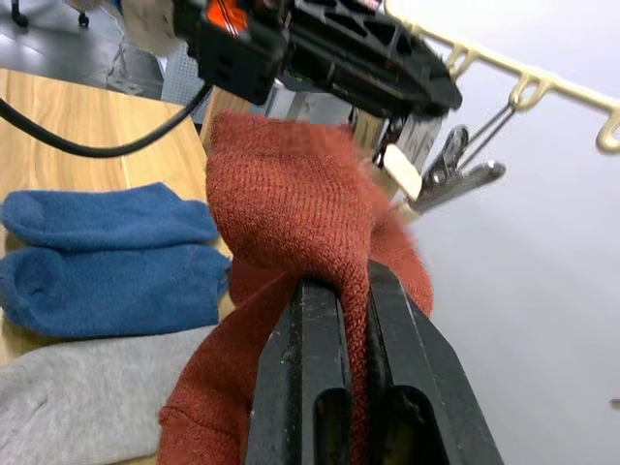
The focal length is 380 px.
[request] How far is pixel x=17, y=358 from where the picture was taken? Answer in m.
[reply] Around 0.227 m
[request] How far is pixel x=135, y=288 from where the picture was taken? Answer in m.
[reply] Around 0.294 m
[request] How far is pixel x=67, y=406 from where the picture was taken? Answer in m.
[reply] Around 0.216 m
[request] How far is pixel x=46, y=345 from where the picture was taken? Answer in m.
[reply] Around 0.245 m
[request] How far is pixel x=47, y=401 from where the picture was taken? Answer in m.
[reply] Around 0.214 m
